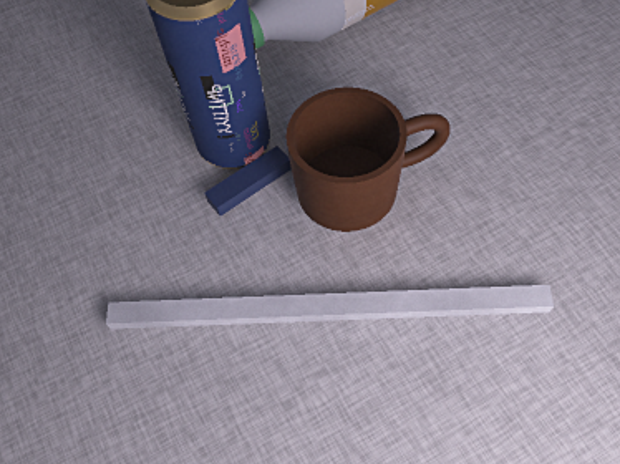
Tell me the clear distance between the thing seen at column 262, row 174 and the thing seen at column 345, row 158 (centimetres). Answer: 0.7
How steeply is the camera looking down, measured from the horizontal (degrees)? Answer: 59
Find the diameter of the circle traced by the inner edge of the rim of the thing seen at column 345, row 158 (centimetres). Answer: 6.4
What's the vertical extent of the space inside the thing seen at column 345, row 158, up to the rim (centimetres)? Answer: 5.0
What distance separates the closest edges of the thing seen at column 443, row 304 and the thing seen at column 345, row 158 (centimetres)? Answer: 4.8
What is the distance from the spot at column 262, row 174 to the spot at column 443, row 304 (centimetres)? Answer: 14.8
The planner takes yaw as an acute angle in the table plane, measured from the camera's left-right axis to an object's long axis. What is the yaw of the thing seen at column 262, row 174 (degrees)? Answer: 38
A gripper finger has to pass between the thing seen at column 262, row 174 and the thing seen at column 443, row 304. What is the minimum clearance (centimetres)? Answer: 6.4
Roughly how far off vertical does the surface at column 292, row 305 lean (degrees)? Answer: 90
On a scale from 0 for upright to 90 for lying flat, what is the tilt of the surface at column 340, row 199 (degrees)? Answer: 2
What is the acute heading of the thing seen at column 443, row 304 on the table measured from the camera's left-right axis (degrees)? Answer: 1
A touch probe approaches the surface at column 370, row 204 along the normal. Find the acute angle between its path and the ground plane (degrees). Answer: 3
